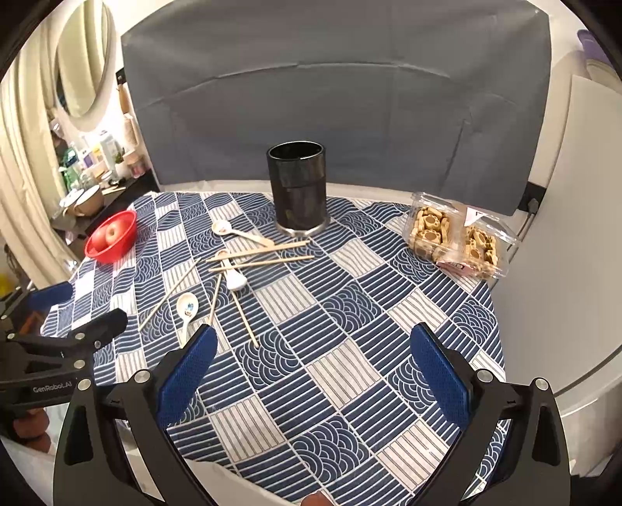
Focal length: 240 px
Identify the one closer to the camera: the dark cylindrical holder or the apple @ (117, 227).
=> dark cylindrical holder
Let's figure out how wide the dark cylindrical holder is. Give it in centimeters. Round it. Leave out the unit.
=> 10
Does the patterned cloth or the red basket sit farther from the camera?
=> red basket
